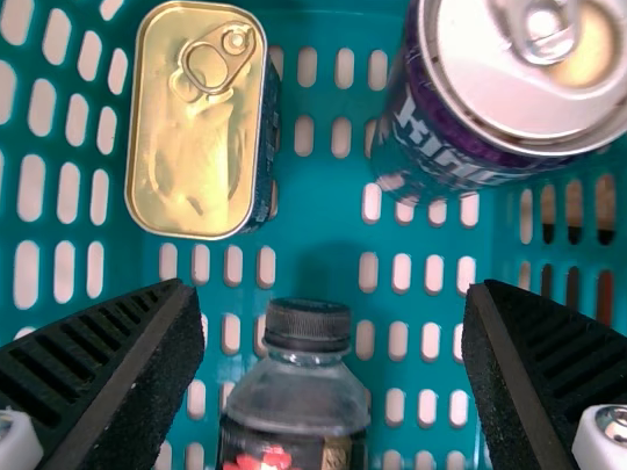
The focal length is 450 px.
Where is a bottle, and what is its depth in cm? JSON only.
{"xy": [292, 446], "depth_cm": 18.2}
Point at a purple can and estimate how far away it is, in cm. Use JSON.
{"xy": [456, 132], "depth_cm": 10.1}
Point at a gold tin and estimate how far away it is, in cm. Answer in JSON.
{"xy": [192, 120], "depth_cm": 19.5}
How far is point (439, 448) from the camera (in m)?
0.254
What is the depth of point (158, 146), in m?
0.195
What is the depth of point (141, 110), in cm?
19.5
